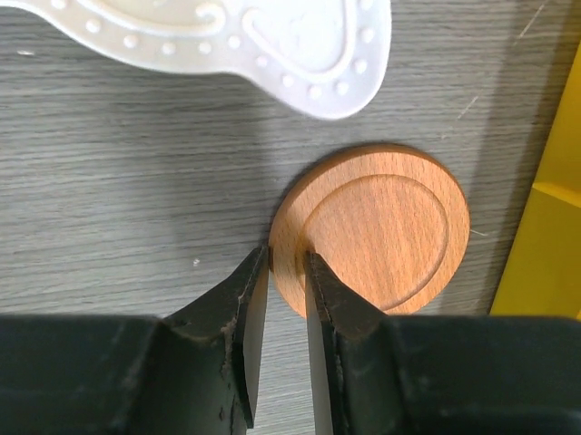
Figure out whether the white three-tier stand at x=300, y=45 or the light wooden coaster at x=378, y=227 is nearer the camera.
The white three-tier stand.
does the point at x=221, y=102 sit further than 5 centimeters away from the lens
Yep.
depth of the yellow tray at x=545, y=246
Approx. 15.0 centimeters.
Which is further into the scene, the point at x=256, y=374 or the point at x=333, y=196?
The point at x=333, y=196.
